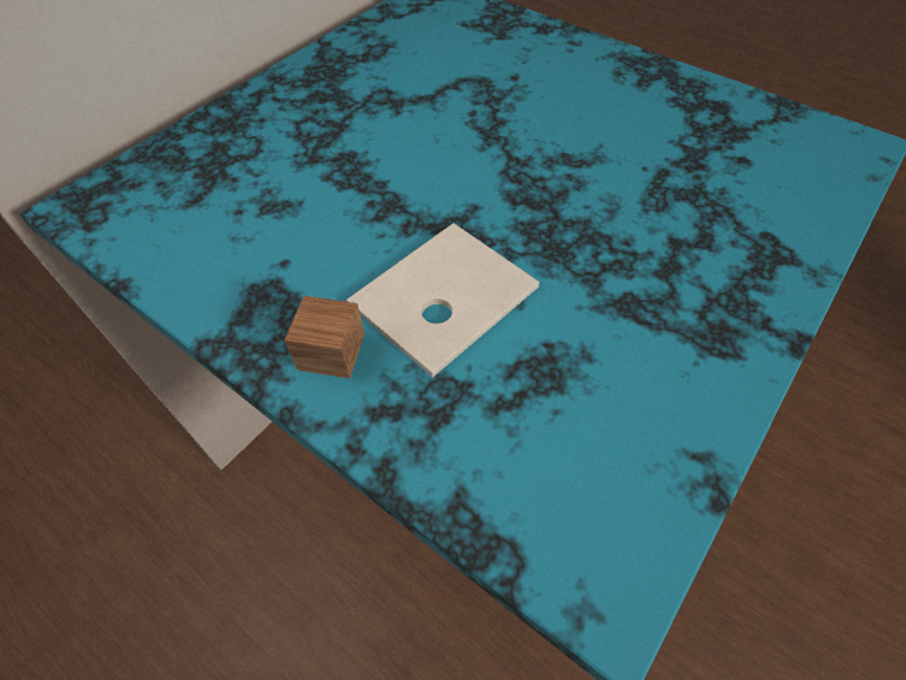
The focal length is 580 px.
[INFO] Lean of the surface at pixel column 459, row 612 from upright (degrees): 90
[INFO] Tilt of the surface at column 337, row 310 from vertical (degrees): 90
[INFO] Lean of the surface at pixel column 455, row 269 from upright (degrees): 90
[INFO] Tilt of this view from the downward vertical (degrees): 35
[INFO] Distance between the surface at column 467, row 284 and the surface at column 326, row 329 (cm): 16.0
